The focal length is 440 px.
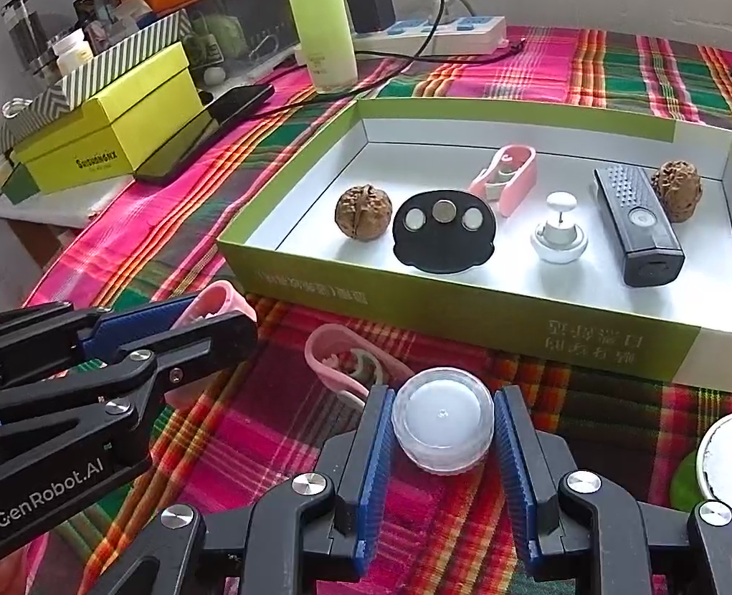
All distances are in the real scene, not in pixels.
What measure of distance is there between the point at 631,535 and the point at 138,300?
0.916 feet

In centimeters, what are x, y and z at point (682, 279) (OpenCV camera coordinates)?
(13.6, -0.7, 15.6)

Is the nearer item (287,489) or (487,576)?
(287,489)

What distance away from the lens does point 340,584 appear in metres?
0.123

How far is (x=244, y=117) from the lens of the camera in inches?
15.81

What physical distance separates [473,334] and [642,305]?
73 mm

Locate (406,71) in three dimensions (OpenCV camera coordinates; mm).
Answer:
(34, -223, 395)

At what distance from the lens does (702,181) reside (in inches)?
7.48

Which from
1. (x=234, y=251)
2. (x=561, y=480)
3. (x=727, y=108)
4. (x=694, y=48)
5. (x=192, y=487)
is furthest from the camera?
(x=694, y=48)

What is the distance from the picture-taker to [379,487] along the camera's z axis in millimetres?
88

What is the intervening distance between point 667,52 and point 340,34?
339 mm

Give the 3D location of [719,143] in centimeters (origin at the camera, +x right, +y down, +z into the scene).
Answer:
(18.8, -8.5, 17.2)

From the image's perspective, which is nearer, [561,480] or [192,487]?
[561,480]

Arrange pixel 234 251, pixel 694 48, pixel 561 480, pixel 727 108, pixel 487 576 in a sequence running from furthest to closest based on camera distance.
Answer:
pixel 694 48 → pixel 727 108 → pixel 234 251 → pixel 487 576 → pixel 561 480

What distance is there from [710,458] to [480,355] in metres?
0.094

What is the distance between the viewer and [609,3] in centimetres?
42.0

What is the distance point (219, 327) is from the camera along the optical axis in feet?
0.474

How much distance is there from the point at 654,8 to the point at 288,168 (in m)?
0.531

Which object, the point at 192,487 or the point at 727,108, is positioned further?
the point at 727,108

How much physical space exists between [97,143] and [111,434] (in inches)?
17.46

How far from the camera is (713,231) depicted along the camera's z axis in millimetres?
167

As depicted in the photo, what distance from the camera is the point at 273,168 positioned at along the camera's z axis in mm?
318

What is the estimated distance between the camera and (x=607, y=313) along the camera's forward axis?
0.121 metres
